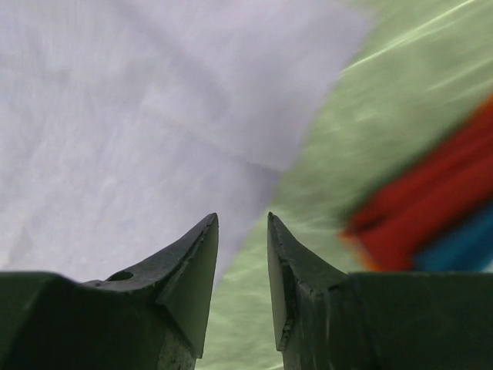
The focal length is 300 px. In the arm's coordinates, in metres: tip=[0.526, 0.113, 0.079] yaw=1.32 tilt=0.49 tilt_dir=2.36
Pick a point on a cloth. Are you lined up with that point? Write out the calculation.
Cloth: pixel (408, 213)
Spot straight below the gripper: (222, 173)
Offset right in the picture ≈ 0.115 m
Offset up in the picture ≈ -0.024 m
Picture right, in the arm's axes = (cos(yaw), sin(yaw)) = (cos(1.32), sin(1.32)) = (0.248, 0.969)
Picture up, in the arm's axes = (-sin(yaw), cos(yaw)) = (-0.969, 0.248)
Move = offset right · picture right + offset up · picture up = 0.115 · (0.248, 0.969) + (-0.024) · (-0.969, 0.248) = (0.052, 0.105) m
Goal = tip + move = (0.526, 0.113) + (0.052, 0.105) = (0.578, 0.218) m
Length of the move = √(0.052² + 0.105²) = 0.117 m
Lined up (within 0.02 m)? 0.117 ≥ 0.02, so no
